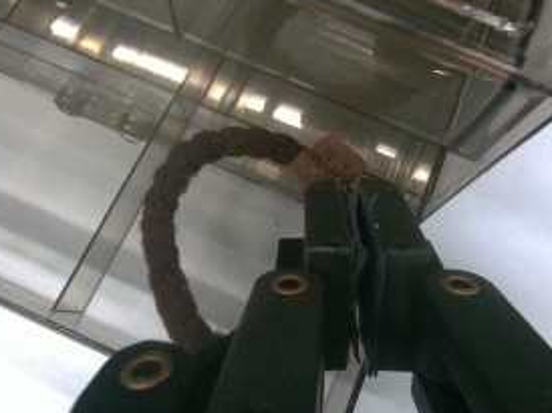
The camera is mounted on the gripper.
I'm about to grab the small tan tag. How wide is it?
0.5in

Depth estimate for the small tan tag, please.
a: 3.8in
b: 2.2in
a

